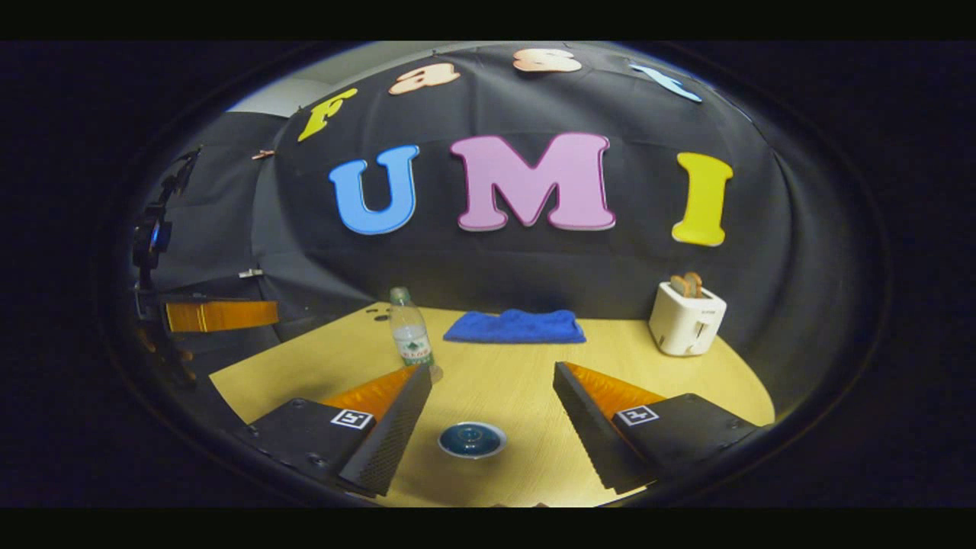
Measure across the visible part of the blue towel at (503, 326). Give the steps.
Physical size ≈ 33.8 cm
Edge pixels: (451, 326), (579, 326)
Size in the image = 579 − 451 = 128 px
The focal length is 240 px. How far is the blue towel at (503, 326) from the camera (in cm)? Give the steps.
Depth = focal length × physical size / size in the image = 240 × 33.8 / 128 = 63.4 cm
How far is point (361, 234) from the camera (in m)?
0.678
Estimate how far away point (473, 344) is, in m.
0.577
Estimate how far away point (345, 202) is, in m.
0.631
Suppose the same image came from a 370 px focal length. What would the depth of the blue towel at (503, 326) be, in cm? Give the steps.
Depth = focal length × physical size / size in the image = 370 × 33.8 / 128 = 97.7 cm
